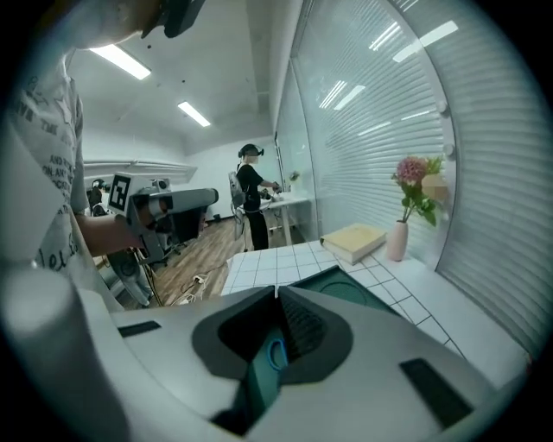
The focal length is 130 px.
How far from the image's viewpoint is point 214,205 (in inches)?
178.47

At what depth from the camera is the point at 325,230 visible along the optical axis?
1.230m

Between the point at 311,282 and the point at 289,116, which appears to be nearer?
the point at 311,282

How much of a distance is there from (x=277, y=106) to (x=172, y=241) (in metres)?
3.107

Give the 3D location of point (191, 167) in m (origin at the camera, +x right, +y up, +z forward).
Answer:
(-3.023, 1.884, 3.871)

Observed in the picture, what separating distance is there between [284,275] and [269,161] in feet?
15.009

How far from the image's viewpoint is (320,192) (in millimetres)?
1181

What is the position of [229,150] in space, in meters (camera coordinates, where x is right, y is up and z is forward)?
(-1.713, 2.516, 4.108)

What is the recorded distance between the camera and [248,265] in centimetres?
46.7

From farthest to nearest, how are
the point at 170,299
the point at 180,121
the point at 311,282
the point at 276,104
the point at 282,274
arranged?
1. the point at 180,121
2. the point at 276,104
3. the point at 170,299
4. the point at 282,274
5. the point at 311,282

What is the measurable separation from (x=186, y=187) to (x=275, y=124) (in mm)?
3732

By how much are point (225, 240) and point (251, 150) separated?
201.5 cm

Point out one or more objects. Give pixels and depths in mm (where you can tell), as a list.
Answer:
- blue handle [275,351]
- tan book [353,243]: 403 mm
- box [346,284]: 231 mm

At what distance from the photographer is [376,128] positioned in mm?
380

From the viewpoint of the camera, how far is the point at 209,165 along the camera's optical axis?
4.167m

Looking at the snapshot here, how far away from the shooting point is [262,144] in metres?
4.152

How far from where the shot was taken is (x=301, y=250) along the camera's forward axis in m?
0.510
